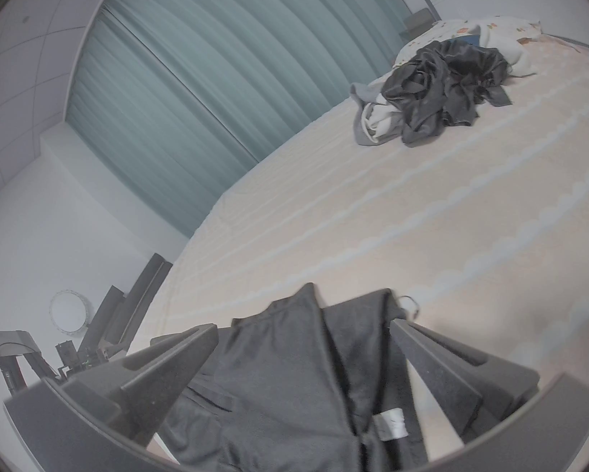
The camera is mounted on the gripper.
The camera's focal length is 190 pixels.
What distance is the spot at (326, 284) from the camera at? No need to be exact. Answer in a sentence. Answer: The distance from the camera to the spot at (326, 284) is 206 mm.
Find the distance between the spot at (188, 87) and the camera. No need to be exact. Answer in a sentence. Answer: The image puts the spot at (188, 87) at a depth of 1167 mm.
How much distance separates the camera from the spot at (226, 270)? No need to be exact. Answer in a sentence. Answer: In this image, the depth of the spot at (226, 270) is roughly 418 mm.
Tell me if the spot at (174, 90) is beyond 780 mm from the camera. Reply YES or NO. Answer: YES
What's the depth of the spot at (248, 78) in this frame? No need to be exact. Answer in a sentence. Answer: Measured from the camera, the spot at (248, 78) is 1126 mm away.
